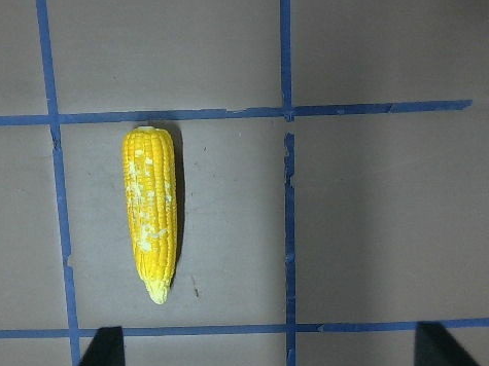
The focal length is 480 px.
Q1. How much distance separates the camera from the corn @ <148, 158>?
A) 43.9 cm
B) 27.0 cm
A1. A)

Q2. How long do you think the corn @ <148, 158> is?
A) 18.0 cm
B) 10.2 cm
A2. A)

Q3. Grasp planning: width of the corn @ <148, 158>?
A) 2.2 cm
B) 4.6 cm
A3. B)

